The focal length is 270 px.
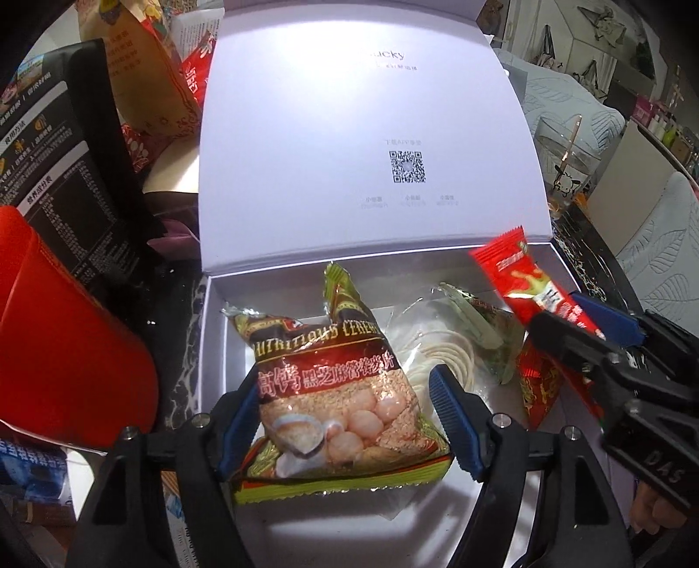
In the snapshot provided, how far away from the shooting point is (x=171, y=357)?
156 millimetres

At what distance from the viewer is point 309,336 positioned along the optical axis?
8.6cm

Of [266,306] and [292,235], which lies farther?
[266,306]

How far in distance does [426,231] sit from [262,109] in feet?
0.368

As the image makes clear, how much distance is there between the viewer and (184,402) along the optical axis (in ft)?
0.459

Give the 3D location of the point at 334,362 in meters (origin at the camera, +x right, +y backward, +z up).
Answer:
(-0.004, -0.081, -0.021)

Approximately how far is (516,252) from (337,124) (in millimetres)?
118

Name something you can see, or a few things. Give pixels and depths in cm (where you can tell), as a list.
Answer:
- small red packet [535,385]: 11.6 cm
- cereal packet [332,393]: 7.7 cm
- black package [66,175]
- red container [66,363]
- white box [214,332]: 11.8 cm
- green-clear packet [485,328]

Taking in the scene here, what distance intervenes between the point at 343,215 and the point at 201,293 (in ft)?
0.426

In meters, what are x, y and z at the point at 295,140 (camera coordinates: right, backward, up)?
(-0.027, -0.120, 0.080)

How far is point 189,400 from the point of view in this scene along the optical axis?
142mm

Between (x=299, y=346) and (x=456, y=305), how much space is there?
0.358 ft

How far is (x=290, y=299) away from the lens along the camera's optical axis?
0.491 feet

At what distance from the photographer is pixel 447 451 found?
78mm

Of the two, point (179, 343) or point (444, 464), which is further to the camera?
point (179, 343)

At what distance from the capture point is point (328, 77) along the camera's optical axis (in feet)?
0.385

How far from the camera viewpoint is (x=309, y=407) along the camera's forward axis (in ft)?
0.245

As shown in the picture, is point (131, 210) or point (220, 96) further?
point (131, 210)
